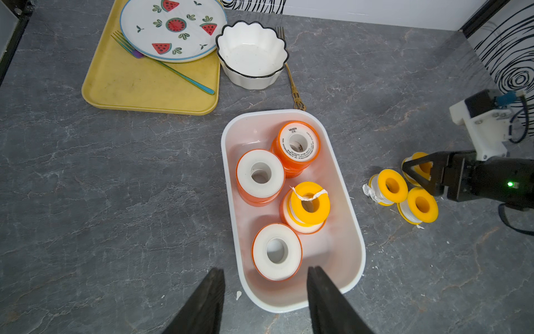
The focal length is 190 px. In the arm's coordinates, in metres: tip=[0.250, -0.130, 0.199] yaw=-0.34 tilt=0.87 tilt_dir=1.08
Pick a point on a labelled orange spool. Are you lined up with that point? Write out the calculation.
Labelled orange spool: at (296, 141)
Going straight down, the gripper lands at: (243, 259)
Error right in the picture ≈ 0.078 m
Error up in the picture ≈ 0.164 m
Picture right, in the arm's axes = (cos(yaw), sin(yaw)) = (cos(-0.34), sin(-0.34)) = (0.943, -0.333)
Picture up, in the arm's axes = (-sin(yaw), cos(yaw)) = (0.333, 0.943)
Move = error right × picture right + error up × picture up = 0.078 × (0.943, -0.333) + 0.164 × (0.333, 0.943) = (0.128, 0.129) m
Goal = tip + move = (0.250, -0.130) + (0.128, 0.129) = (0.378, -0.001) m
Length of the move = √(0.128² + 0.129²) = 0.182 m
Lined up (within 0.02 m)? 0.182 ≥ 0.02, so no
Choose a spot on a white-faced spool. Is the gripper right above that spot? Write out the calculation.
White-faced spool: at (260, 176)
Going straight down, the gripper lands at: (243, 259)
Error right in the picture ≈ 0.020 m
Error up in the picture ≈ 0.110 m
Picture right, in the arm's axes = (cos(yaw), sin(yaw)) = (cos(-0.34), sin(-0.34)) = (0.943, -0.333)
Picture up, in the arm's axes = (-sin(yaw), cos(yaw)) = (0.333, 0.943)
Move = error right × picture right + error up × picture up = 0.020 × (0.943, -0.333) + 0.110 × (0.333, 0.943) = (0.055, 0.097) m
Goal = tip + move = (0.250, -0.130) + (0.055, 0.097) = (0.305, -0.033) m
Length of the move = √(0.055² + 0.097²) = 0.112 m
Lined up (within 0.02 m)? 0.112 ≥ 0.02, so no
